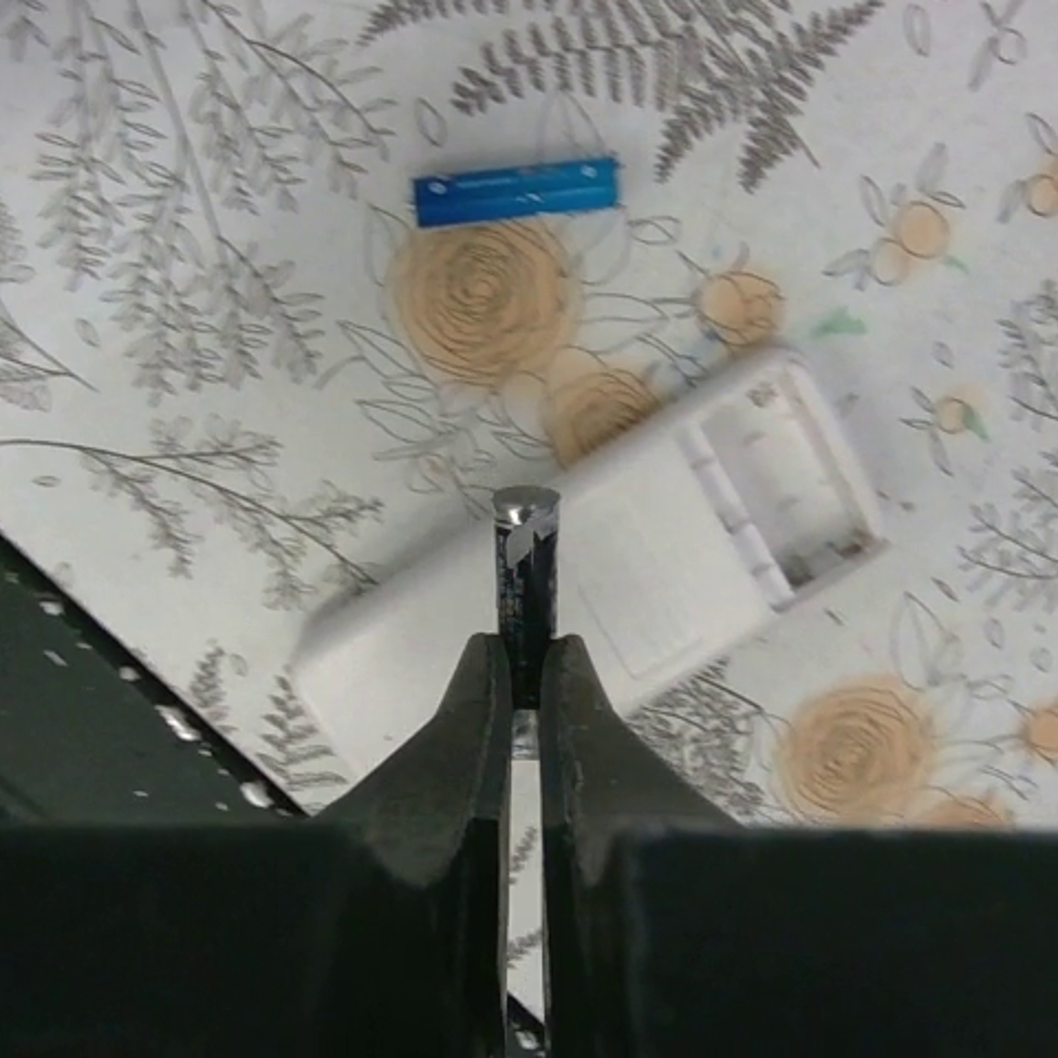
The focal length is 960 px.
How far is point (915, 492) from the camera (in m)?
0.227
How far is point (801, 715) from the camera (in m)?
0.238
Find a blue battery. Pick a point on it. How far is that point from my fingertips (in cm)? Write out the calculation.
Where the fingertips would meet: at (528, 657), depth ≈ 14.9 cm
Blue battery: at (474, 197), depth ≈ 19.3 cm
Forward = object depth - fingertip depth = 19.3 - 14.9 = 4.4 cm
Right of the fingertips ≈ -1.1 cm
Down from the fingertips ≈ -8.8 cm
Straight-line distance = sqrt(forward^2 + right^2 + down^2) = sqrt(4.4^2 + (-1.1)^2 + (-8.8)^2) = 9.9 cm
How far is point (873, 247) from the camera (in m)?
0.211
